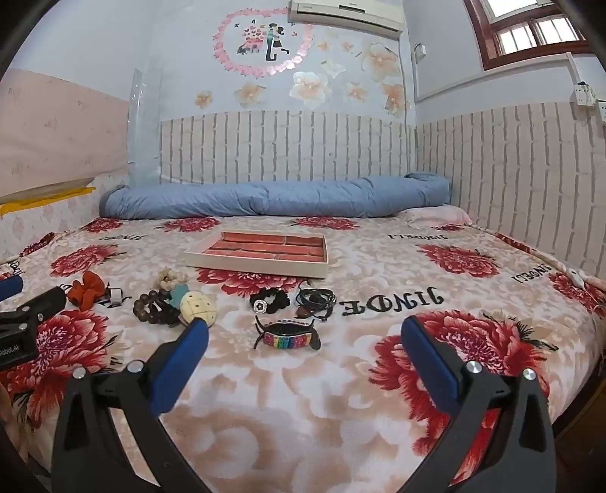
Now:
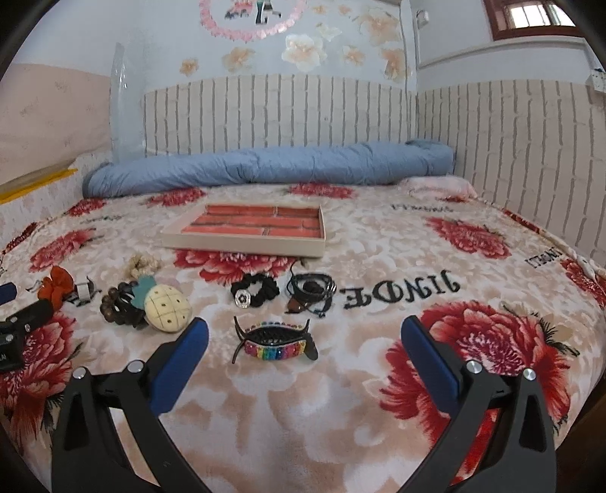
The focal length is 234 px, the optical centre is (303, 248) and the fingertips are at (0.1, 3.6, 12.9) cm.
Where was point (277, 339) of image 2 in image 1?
[289, 332]
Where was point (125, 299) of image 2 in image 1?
[161, 301]
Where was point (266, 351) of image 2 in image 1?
[281, 340]
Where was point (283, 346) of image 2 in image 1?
[294, 336]
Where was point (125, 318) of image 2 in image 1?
[159, 318]
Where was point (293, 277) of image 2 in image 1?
[301, 291]
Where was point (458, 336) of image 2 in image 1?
[436, 334]
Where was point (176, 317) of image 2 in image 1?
[207, 317]
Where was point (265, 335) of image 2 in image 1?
[280, 329]
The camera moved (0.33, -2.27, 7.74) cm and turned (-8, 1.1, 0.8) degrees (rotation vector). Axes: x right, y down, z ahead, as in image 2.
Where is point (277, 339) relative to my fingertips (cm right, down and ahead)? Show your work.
Match in image 1: (289, 332)
Lens distortion: small
Without the rotation = (289, 332) rotated by (8, -1.1, -0.8) degrees = (286, 297)
Disparity in y = 297 − 339 = -42 px
Pixels from centre = 297 − 248 = 49 px
Depth = (focal length × move down − pixels from centre × move ahead) ÷ disparity = (234 × (-2.27) − 49 × 7.74) ÷ (-42) = (-531.18 − 379.26) ÷ (-42) = -910.44 ÷ (-42) = 21.7 cm
Right of the camera ≈ -2.6 cm
Down from the camera ≈ 8.9 cm
Offset = (right, down, depth) − fingertips = (-2.6, 8.9, 21.7) − (0.1, 3.6, 12.9) = (-2.7, 5.3, 8.8) cm
If I closed now, would that point be between the fingertips? no
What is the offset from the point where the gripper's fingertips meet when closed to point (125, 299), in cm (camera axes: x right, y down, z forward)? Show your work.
Match in image 1: (161, 301)
Lens distortion: too large to triangulate
Depth ≈ 21.4 cm
Right of the camera ≈ -21.3 cm
Down from the camera ≈ 6.0 cm
Offset = (right, down, depth) − fingertips = (-21.3, 6.0, 21.4) − (0.1, 3.6, 12.9) = (-21.4, 2.4, 8.5) cm
If I closed now, would that point be between the fingertips? no
